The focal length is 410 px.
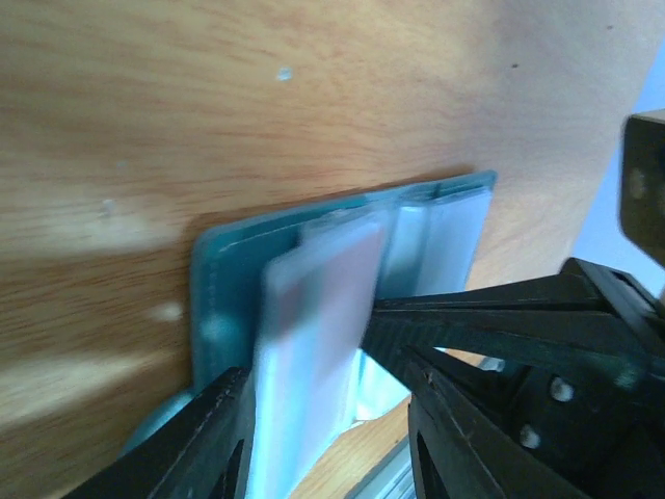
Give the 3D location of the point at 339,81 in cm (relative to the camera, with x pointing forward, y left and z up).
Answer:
(9.9, -0.2, 4.0)

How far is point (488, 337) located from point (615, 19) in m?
0.296

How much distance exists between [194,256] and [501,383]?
0.403ft

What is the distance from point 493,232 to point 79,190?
23.2 cm

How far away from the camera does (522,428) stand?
0.427 feet

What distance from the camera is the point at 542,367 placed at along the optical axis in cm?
11.7

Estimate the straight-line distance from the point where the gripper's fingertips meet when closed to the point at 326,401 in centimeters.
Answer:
4.2

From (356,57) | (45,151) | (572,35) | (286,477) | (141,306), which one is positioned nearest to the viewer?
(45,151)

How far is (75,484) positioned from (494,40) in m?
0.186

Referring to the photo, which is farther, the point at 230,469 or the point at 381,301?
the point at 381,301

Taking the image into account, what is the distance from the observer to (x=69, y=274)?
0.067 meters

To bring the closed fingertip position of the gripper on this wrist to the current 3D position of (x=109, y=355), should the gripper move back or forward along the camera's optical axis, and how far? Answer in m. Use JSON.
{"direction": "back", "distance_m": 0.017}

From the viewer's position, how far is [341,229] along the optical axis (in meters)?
0.109

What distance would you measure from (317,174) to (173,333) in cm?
5.1

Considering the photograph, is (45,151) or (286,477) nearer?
(45,151)

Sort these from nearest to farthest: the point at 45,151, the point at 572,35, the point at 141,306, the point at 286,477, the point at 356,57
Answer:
the point at 45,151 < the point at 141,306 < the point at 356,57 < the point at 286,477 < the point at 572,35

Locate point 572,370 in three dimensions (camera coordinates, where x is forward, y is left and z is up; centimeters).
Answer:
(11.3, -6.8, -3.5)

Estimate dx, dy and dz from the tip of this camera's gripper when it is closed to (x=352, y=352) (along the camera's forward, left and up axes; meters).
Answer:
(0.044, -0.007, -0.003)

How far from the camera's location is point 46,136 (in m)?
0.057

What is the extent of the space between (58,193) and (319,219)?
2.37 inches

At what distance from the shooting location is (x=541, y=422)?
12.5cm

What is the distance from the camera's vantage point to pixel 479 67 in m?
0.153

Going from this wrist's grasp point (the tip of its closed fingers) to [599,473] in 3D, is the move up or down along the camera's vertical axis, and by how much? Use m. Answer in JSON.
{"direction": "down", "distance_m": 0.033}

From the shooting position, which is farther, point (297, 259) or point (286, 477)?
point (286, 477)

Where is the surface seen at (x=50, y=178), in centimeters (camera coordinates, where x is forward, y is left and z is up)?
(6.0, 4.1, 1.0)

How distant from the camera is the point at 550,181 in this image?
322 mm

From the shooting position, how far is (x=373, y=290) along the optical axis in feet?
0.452
